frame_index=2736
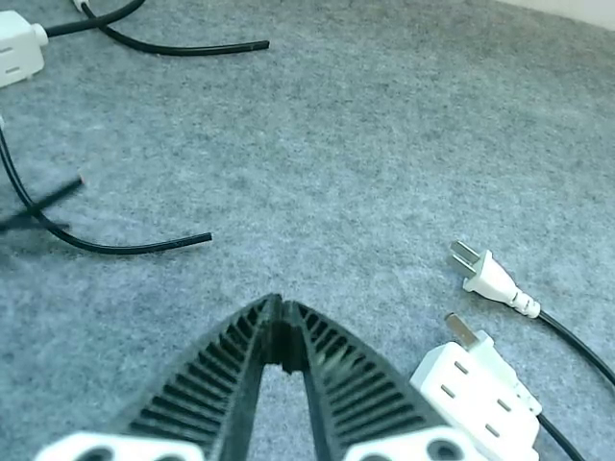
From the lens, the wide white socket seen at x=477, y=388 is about 18 cm away.
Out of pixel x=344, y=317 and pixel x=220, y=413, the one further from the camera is pixel x=344, y=317.
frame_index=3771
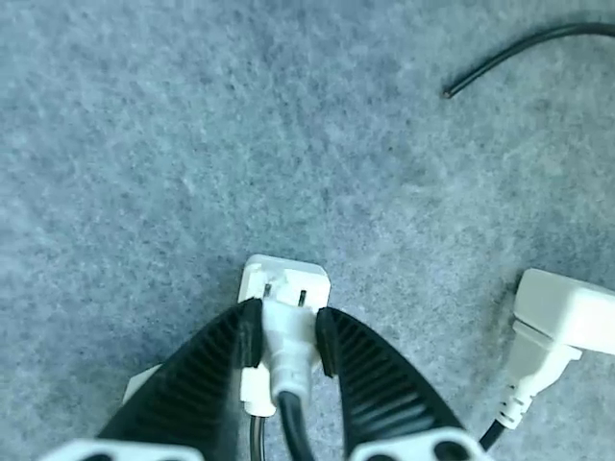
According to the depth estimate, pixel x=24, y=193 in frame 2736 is 19 cm from the camera.
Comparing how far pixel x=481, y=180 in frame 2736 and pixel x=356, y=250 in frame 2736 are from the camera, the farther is pixel x=481, y=180 in frame 2736.
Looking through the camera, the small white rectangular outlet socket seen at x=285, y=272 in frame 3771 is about 15 cm away.
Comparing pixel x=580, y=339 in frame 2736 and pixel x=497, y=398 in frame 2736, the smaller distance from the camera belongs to pixel x=497, y=398 in frame 2736.
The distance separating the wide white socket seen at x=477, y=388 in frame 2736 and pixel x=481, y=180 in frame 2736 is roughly 14 cm.
